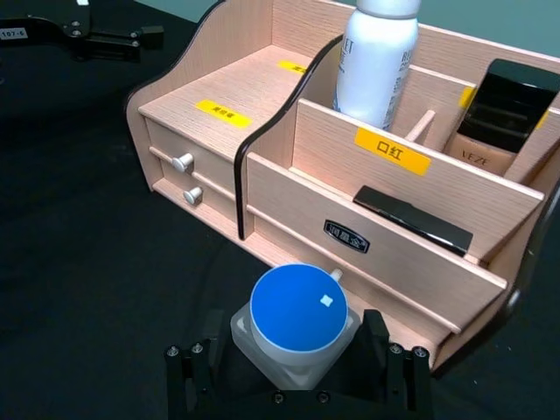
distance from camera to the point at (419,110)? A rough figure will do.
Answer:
That's 25 cm.
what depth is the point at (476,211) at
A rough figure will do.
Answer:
21 cm, roughly.
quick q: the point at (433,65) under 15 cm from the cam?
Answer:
No.
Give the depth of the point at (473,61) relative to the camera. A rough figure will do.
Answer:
26 cm, roughly.
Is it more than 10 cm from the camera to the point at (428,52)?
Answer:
Yes.
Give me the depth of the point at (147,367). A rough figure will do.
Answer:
Roughly 21 cm.
